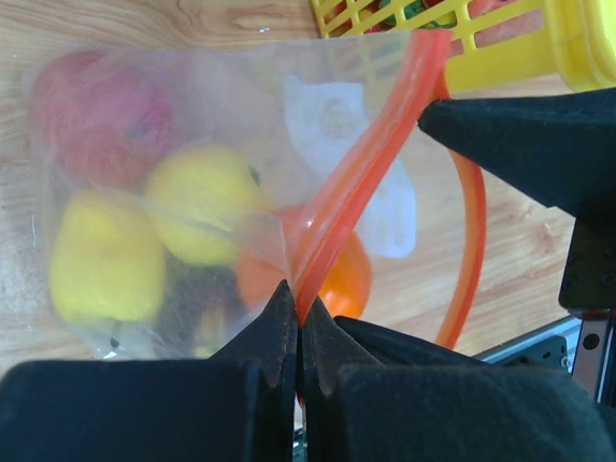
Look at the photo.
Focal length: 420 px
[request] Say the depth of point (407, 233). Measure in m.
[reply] 0.434 meters
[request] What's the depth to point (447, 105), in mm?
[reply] 139 millimeters
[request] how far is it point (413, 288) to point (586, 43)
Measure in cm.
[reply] 29.9 centimeters
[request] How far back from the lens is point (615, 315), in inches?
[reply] 5.5 inches
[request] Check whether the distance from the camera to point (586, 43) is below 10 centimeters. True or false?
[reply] false
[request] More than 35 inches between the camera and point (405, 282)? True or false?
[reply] false
